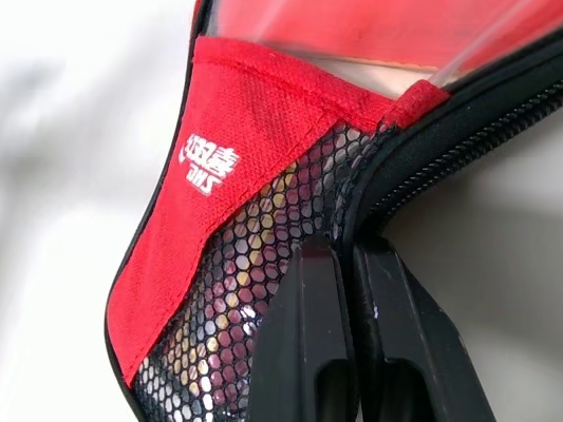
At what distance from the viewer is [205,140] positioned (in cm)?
12.7

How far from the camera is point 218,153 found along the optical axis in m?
0.122

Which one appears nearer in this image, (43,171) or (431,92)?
(431,92)

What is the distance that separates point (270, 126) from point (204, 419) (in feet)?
0.261

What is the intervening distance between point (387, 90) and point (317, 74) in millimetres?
22

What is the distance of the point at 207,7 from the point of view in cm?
17.0

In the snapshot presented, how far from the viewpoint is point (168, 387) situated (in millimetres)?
125

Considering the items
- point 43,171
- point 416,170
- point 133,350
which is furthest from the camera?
point 43,171

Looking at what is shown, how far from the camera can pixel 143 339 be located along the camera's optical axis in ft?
0.462

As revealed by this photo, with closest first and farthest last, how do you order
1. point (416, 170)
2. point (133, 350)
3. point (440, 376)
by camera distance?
point (440, 376), point (416, 170), point (133, 350)

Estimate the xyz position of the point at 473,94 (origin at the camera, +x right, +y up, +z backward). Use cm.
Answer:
(3.7, 2.2, -7.6)

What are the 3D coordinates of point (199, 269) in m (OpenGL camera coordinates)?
(-0.024, -0.017, -0.123)

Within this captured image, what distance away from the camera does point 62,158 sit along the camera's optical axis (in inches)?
11.96

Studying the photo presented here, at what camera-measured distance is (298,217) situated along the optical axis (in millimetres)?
103

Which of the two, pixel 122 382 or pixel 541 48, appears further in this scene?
pixel 122 382

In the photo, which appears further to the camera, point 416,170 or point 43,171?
point 43,171

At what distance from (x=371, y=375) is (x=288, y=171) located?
0.058 m

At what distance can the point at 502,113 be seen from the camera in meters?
0.080

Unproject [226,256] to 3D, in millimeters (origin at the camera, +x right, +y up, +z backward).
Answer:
(-15, -13, -115)

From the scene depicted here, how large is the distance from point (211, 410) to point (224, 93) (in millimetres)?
89

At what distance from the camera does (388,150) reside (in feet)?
0.277

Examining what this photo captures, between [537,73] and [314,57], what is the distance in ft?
0.237
